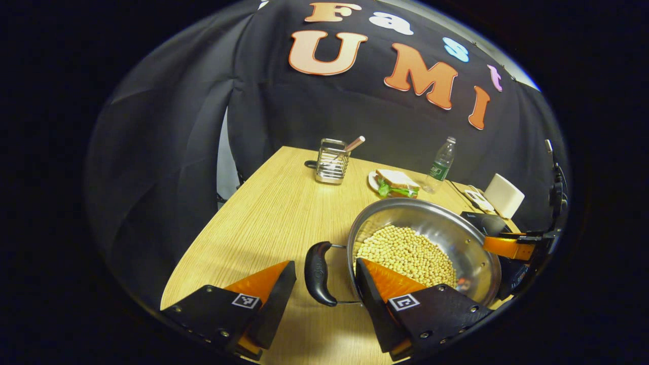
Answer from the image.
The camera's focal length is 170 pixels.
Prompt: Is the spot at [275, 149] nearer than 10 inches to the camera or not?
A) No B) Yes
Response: A)

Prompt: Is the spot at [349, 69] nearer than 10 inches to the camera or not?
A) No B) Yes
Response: A)

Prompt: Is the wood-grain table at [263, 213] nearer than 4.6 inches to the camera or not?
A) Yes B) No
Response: B)

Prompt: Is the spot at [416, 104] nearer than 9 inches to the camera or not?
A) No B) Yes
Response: A)

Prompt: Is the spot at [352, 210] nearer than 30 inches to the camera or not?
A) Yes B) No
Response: A)

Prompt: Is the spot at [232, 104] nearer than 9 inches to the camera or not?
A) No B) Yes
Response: A)

